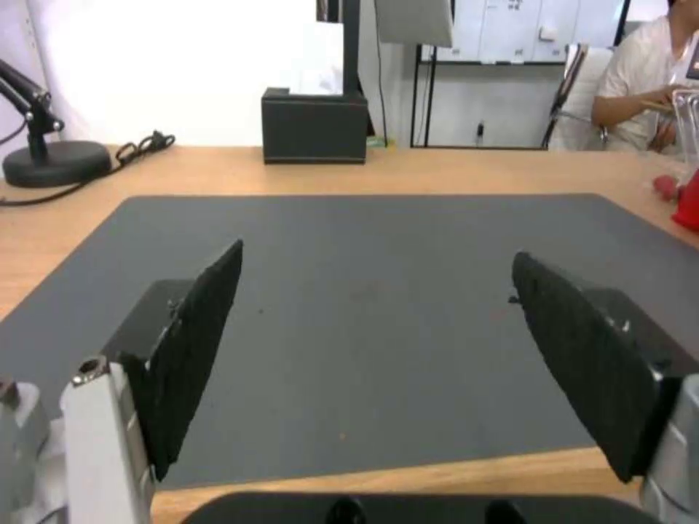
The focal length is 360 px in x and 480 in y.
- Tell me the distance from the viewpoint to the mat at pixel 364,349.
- 31.9 centimeters
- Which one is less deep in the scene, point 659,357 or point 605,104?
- Point 659,357
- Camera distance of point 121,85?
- 75.1 centimeters
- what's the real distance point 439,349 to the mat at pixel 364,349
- 6.9 centimeters
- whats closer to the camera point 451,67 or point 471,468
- Point 471,468
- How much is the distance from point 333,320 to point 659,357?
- 28.2 centimeters
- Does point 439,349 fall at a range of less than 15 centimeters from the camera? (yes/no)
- No
